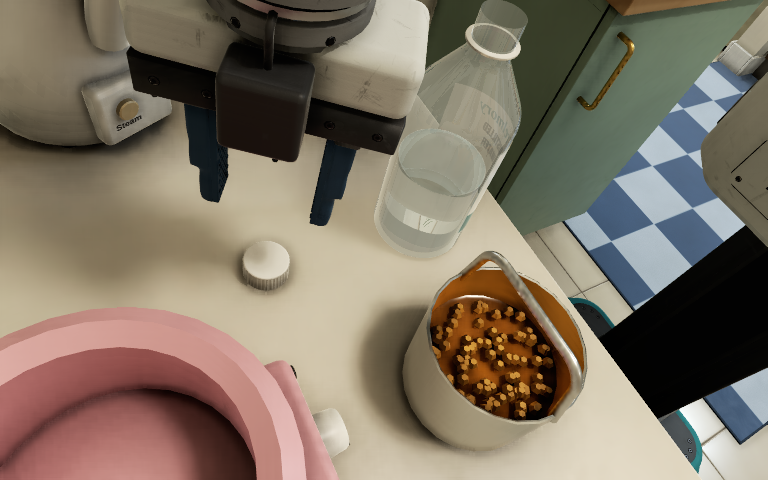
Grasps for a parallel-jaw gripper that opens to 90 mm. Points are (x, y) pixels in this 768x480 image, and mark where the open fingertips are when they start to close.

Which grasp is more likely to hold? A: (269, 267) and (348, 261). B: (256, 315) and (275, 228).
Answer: B

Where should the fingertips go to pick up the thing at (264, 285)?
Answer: [[226, 268], [303, 270]]

